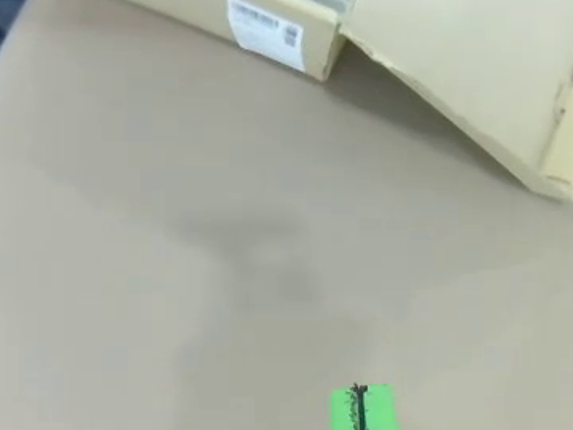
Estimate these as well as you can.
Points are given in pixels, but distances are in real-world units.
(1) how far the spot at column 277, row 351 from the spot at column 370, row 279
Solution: 8.5 cm
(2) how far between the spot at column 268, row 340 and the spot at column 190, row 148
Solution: 15.1 cm
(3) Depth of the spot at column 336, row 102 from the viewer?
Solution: 42.1 cm
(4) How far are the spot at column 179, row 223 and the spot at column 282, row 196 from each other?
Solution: 7.8 cm
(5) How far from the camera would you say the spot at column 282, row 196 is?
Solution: 41.8 cm
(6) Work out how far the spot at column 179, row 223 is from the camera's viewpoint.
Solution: 41.6 cm
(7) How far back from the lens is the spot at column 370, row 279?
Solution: 41.7 cm
